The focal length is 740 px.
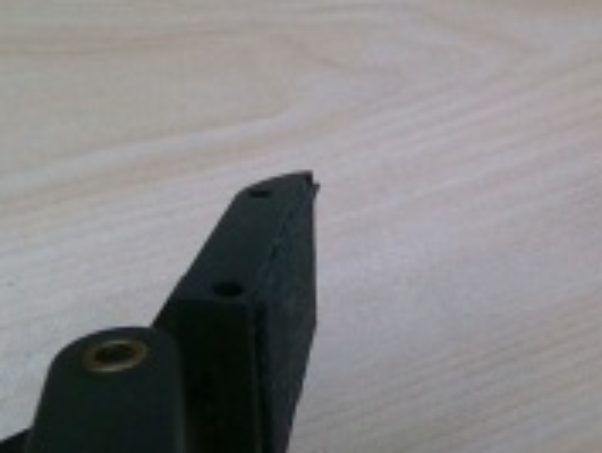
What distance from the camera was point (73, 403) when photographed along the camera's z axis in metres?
0.07

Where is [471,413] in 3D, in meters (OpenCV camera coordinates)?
(0.034, 0.037, 0.143)

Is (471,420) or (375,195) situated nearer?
(471,420)

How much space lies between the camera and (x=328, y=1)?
0.654 ft

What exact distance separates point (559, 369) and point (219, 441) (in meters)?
0.09

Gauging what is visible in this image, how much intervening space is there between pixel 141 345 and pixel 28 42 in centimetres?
12.9

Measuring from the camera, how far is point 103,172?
168mm

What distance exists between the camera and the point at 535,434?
0.464 ft

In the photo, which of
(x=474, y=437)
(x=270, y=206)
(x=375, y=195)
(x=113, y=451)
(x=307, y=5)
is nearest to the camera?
(x=113, y=451)

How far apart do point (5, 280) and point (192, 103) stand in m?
0.06

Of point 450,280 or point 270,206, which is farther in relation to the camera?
point 450,280

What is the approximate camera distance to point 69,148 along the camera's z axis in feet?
0.56

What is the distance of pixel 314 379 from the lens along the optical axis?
14.5cm

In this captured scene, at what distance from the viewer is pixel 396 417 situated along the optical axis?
14.2cm

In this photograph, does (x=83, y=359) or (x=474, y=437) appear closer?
(x=83, y=359)

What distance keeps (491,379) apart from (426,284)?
2.5cm

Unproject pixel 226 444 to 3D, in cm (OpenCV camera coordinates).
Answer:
(-0.8, 2.4, 8.4)

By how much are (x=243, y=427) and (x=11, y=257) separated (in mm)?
90

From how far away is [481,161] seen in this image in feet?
0.57

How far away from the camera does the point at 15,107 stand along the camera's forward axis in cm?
17.5

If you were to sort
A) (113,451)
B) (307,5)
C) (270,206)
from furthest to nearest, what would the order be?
1. (307,5)
2. (270,206)
3. (113,451)

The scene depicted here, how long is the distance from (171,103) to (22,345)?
0.06m

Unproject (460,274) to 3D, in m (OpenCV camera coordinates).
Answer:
(0.035, 0.010, 0.159)
